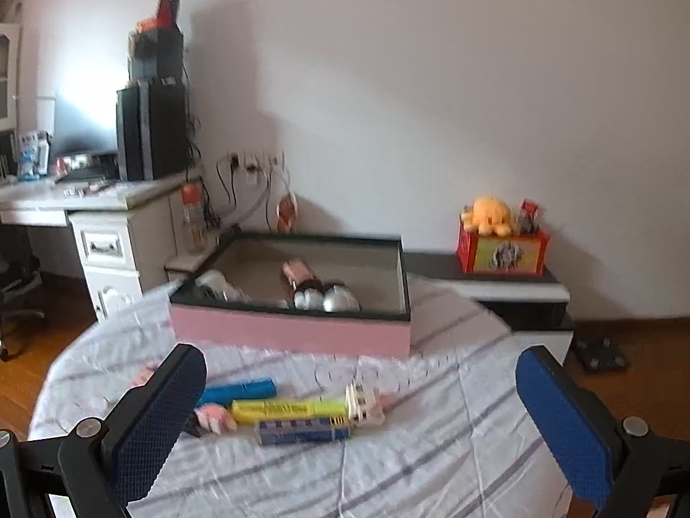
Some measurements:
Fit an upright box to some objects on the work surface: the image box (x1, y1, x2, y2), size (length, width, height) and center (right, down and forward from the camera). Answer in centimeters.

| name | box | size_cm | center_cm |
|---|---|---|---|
| white toy | [345, 380, 384, 426] | [3.1, 2.8, 2.2] | [1.5, 13.0, 30.7] |

